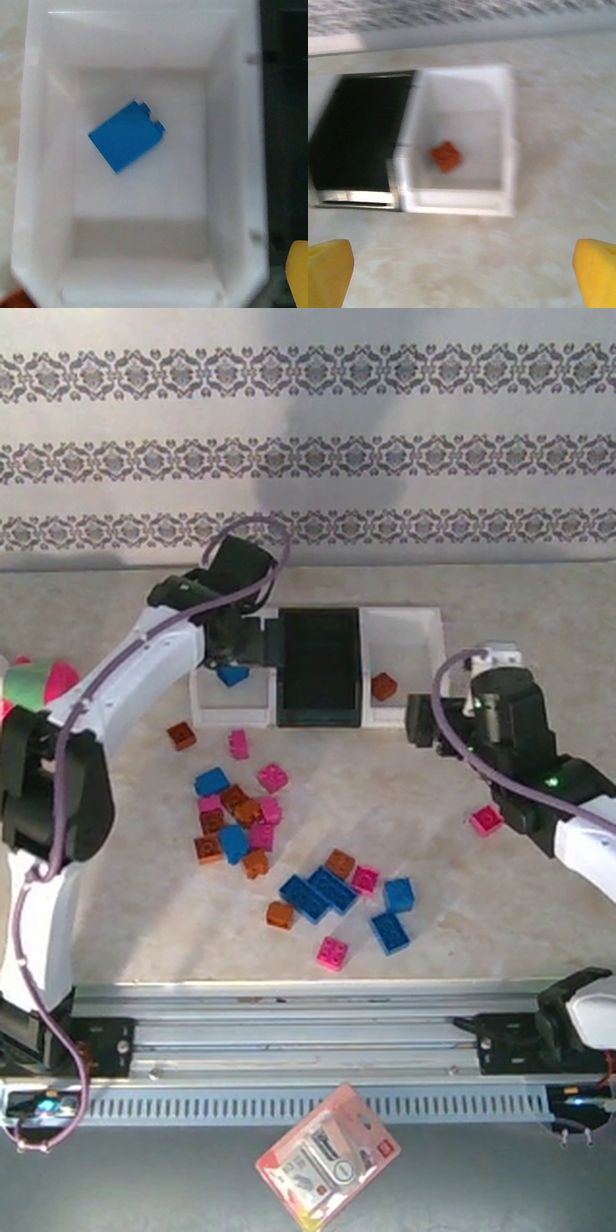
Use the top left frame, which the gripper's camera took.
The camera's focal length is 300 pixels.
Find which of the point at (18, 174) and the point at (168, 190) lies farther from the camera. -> It's the point at (168, 190).
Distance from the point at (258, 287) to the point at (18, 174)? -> Around 0.134 meters, point to point.
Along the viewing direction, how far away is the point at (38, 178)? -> The point at (38, 178) sits about 0.150 meters away.
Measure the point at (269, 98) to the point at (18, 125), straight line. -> Straight line: 0.178 meters.
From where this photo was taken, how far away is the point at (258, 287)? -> I'd say 0.158 meters.
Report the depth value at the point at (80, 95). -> Somewhere near 0.228 meters.
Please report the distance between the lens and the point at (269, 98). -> 0.152 meters or so.
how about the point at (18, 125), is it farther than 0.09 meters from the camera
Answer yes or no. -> yes
